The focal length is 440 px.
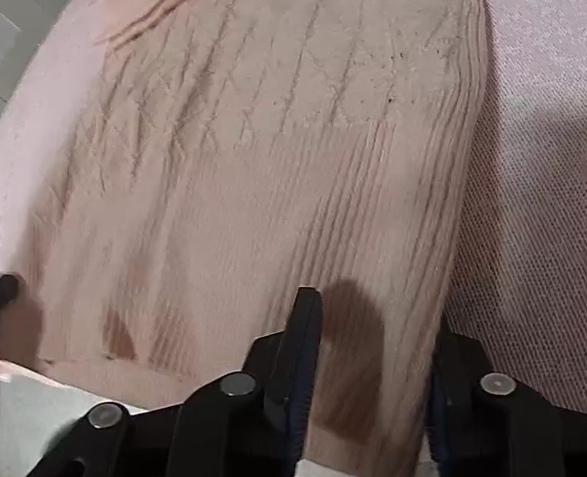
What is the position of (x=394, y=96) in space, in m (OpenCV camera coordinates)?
(0.036, -0.052, 0.151)

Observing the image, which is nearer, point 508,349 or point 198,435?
point 198,435

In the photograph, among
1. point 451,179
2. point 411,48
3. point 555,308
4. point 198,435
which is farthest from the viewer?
point 411,48

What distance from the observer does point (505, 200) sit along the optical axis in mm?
115

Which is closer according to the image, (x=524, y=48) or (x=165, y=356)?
(x=524, y=48)

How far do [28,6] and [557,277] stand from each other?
207.3 cm

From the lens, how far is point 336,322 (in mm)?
132

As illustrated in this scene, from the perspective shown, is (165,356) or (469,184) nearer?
(469,184)

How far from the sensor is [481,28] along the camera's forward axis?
0.460ft

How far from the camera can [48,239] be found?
0.964ft

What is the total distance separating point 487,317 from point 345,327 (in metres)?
0.042

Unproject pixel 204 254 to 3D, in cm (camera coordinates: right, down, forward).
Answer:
(-3.8, 0.7, 18.4)

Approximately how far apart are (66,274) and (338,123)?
0.200 m

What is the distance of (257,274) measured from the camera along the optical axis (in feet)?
0.527

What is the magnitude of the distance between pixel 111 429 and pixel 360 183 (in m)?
0.107

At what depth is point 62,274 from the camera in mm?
258

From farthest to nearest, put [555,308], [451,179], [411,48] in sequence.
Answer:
1. [411,48]
2. [451,179]
3. [555,308]

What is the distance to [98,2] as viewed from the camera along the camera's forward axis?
0.576m

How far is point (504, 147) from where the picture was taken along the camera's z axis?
0.396 ft

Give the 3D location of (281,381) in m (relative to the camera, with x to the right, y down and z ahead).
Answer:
(-0.003, 0.029, 0.087)

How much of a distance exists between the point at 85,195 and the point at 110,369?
0.444 feet

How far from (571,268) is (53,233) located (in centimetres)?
31.6

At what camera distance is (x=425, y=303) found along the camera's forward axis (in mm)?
113
